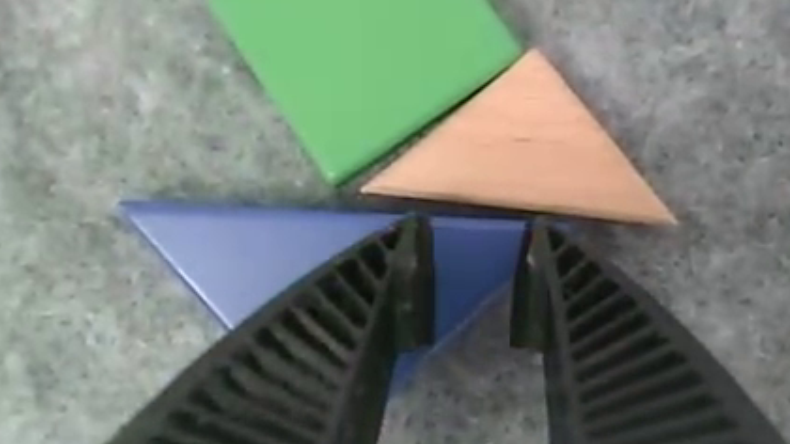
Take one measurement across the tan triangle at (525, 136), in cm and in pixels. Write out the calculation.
Physical size ≈ 2.5 cm
Opposite edges: (517, 208), (535, 50)
Size in pixels = √((535 − 517)² + (208 − 50)²) = 159 px
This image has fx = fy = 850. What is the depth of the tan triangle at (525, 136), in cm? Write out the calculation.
Distance from the camera = focal length × physical size / size in pixels = 850 × 2.5 / 159 = 13.4 cm
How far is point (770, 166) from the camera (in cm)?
14.0
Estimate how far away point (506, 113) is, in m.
0.130
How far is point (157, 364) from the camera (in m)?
0.134
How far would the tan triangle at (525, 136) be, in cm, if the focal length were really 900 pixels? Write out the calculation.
Distance from the camera = focal length × physical size / size in pixels = 900 × 2.5 / 159 = 14.2 cm
